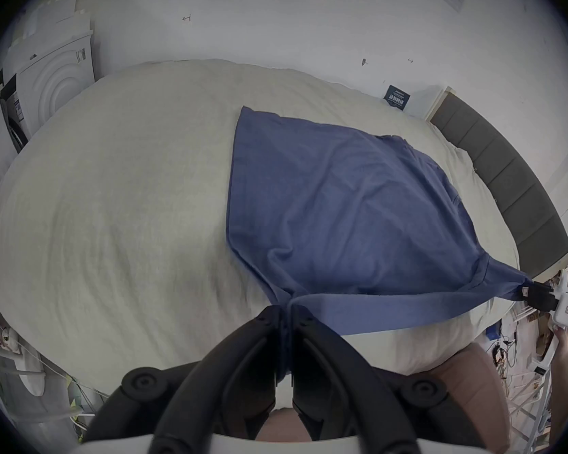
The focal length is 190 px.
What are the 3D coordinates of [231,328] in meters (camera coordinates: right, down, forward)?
(-0.054, 0.104, 0.175)

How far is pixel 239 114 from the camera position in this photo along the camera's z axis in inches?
14.79

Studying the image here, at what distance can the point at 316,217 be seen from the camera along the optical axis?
26.6cm

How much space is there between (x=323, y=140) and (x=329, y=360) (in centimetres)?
40.3

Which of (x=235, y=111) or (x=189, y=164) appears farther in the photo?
(x=235, y=111)

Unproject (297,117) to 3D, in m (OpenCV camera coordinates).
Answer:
(0.032, -0.263, 0.418)

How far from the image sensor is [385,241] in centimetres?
27.8

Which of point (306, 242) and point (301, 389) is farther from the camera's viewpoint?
point (306, 242)

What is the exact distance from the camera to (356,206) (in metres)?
0.295

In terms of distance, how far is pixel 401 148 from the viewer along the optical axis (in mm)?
447

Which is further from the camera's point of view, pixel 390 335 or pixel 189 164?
pixel 189 164

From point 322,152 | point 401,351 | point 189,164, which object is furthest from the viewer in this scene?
point 322,152

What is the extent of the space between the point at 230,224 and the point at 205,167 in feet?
0.360

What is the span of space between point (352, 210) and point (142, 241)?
29.8cm

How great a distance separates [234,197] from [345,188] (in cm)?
18.3

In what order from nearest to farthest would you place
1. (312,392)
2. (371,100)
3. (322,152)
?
(312,392) < (322,152) < (371,100)

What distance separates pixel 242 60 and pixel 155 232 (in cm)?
103.9

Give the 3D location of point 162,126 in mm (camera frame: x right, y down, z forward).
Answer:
(-249, -205, 308)

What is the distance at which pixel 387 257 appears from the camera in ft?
0.868

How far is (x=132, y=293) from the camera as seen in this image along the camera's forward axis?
163mm

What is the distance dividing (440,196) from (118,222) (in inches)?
25.59

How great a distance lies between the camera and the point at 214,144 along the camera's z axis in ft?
0.994

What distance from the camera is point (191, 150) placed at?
11.25 inches
